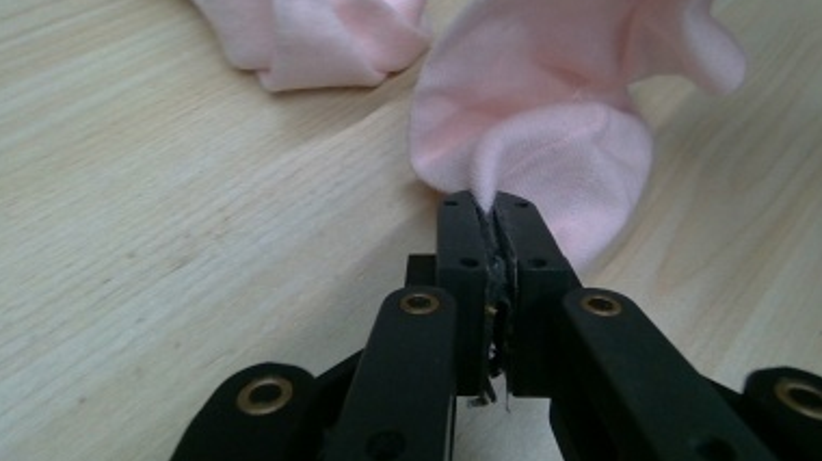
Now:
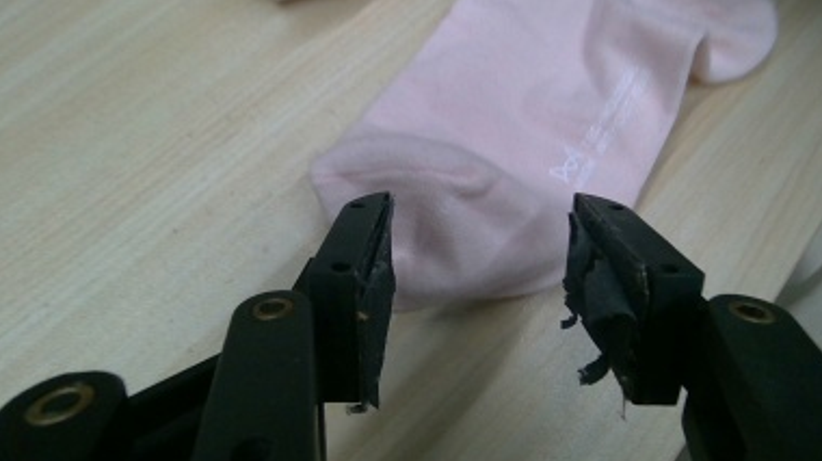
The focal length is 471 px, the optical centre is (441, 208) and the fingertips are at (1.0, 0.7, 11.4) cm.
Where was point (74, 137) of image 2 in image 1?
out of view
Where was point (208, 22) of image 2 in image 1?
[179, 108]
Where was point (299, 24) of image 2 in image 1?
[294, 122]
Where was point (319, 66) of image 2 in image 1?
[314, 176]
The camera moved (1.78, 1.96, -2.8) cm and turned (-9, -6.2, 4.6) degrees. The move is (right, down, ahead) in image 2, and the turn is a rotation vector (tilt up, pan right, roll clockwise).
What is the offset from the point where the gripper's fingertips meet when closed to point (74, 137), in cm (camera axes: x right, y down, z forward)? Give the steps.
In image 1: out of view, so can't triangulate
Depth ≈ 13.2 cm
Right of the camera = (x − centre x) × depth / focal length = (74 − 441) × 13.2 / 471 = -10.3 cm
Down from the camera = (y − centre y) × depth / focal length = (137 − 208) × 13.2 / 471 = -2.0 cm
From the fingertips = (right, down, depth) − fingertips = (-10.3, -2.0, 13.2) − (1.0, 0.7, 11.4) = (-11.3, -2.7, 1.8) cm
Between the fingers? no
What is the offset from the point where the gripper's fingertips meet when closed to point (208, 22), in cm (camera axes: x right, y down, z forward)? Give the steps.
In image 1: (179, 108)
Lens distortion: small
Corrected for the turn = (179, 108) rotated by (9, 6.2, -4.6) degrees = (223, 55)
Parallax in y = 55 − 22 = 33 px
Pixels from centre = 55 − 208 = -153 px
Depth = (focal length × move down − pixels from centre × move ahead) / parallax = (471 × 1.96 − (-153) × (-2.8)) / 33 = (923.16 − 428.4) / 33 = 494.76 / 33 = 15.0 cm
Right of the camera = (x − centre x) × depth / focal length = (208 − 441) × 15.0 / 471 = -7.4 cm
Down from the camera = (y − centre y) × depth / focal length = (22 − 208) × 15.0 / 471 = -5.9 cm
From the fingertips = (right, down, depth) − fingertips = (-7.4, -5.9, 15.0) − (1.0, 0.7, 11.4) = (-8.4, -6.6, 3.6) cm
Between the fingers? no
